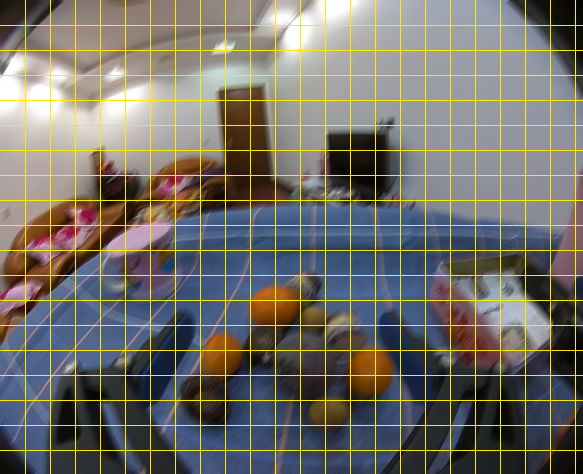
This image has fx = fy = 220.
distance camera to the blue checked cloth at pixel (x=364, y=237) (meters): 0.3
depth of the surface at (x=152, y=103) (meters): 2.9
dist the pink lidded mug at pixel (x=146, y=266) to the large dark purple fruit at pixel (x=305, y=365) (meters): 0.2
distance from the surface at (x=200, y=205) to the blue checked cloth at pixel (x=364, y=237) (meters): 1.9
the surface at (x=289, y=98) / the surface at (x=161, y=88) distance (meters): 2.5
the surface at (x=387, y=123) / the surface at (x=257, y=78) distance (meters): 3.4
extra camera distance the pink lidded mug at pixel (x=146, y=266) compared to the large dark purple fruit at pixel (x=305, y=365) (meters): 0.1
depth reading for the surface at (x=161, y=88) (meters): 2.8
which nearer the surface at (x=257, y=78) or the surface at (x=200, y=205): surface at (x=200, y=205)
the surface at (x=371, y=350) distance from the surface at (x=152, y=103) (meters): 4.6
